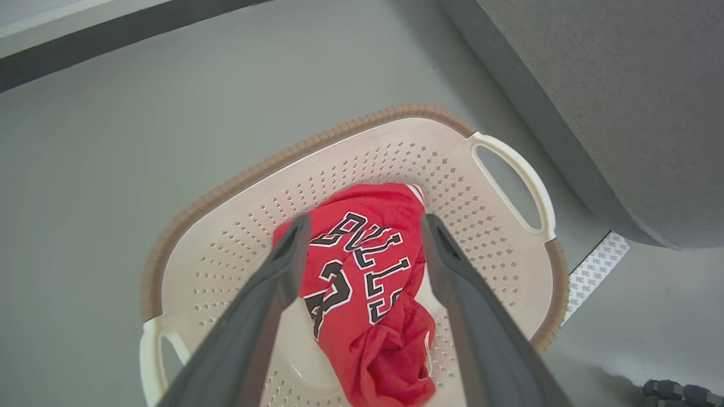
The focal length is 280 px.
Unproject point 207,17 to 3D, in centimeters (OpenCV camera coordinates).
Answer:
(-21.1, -27.0, 36.2)

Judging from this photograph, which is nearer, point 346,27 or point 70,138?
point 70,138

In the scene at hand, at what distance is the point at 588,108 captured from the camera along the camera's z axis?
266 mm

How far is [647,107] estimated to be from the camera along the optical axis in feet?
0.748

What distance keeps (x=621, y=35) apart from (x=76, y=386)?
1.933 feet

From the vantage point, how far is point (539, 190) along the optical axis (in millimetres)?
178

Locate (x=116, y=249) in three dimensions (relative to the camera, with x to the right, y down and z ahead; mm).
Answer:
(-256, 36, 278)

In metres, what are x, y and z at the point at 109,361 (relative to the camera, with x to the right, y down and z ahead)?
(-0.247, 0.144, 0.254)

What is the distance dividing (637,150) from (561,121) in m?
0.075

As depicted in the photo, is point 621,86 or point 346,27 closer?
point 621,86

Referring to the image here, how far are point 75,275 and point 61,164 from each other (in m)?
0.124

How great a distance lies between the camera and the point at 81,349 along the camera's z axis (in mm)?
249

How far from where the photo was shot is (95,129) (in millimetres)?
298

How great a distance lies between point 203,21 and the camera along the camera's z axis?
1.181 feet

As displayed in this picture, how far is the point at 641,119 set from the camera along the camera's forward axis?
23.5 cm

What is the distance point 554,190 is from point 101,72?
0.583 m

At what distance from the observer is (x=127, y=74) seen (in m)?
0.321

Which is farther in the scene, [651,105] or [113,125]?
[113,125]

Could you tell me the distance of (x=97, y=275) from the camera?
267 mm

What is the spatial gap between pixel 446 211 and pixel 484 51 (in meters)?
0.217

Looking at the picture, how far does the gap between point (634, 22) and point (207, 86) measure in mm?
441
